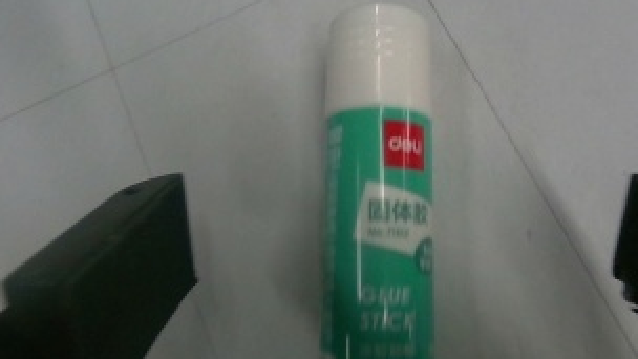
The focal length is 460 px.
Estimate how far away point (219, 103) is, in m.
0.13
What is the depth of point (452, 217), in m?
0.12
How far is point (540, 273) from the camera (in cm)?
11.1
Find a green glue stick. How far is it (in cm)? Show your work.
Pixel: (378, 326)
Edges: (326, 210), (431, 210)
Size in the image = 431 − 326 = 105 px
Real size ≈ 2.2 cm
Distance from the camera = focal length × real size ÷ size in the image = 460 × 2.2 ÷ 105 = 9.6 cm
